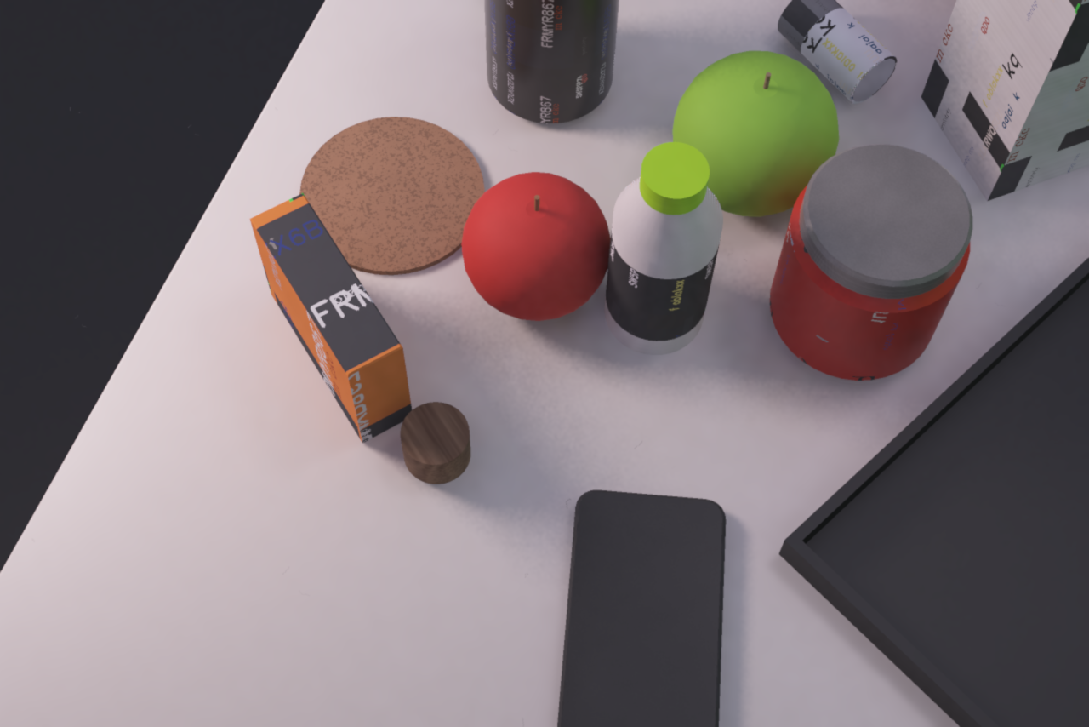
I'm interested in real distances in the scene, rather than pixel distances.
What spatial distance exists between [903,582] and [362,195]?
0.338 m

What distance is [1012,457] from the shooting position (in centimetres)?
75.7

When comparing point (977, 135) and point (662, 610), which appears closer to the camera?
point (662, 610)

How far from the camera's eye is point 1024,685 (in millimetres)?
705

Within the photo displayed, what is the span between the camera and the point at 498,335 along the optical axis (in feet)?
2.585

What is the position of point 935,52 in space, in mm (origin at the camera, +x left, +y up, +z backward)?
(-219, 174, -874)

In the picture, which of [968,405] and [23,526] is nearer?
[968,405]

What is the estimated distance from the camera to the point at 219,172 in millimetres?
1789

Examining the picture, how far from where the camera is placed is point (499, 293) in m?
0.751

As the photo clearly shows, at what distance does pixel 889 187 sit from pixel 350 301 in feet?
0.830

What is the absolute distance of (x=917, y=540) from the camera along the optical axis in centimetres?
73.7

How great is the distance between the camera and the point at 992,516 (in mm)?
743

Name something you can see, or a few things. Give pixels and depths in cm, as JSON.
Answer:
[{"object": "jar", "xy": [870, 261], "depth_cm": 70.0}, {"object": "box", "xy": [333, 317], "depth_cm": 70.8}]

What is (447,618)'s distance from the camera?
2.360 feet

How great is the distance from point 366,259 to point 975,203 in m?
0.322

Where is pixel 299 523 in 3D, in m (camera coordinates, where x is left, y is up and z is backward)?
(0.116, -0.076, -0.740)

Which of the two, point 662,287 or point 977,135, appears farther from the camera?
point 977,135

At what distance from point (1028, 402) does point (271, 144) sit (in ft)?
1.361
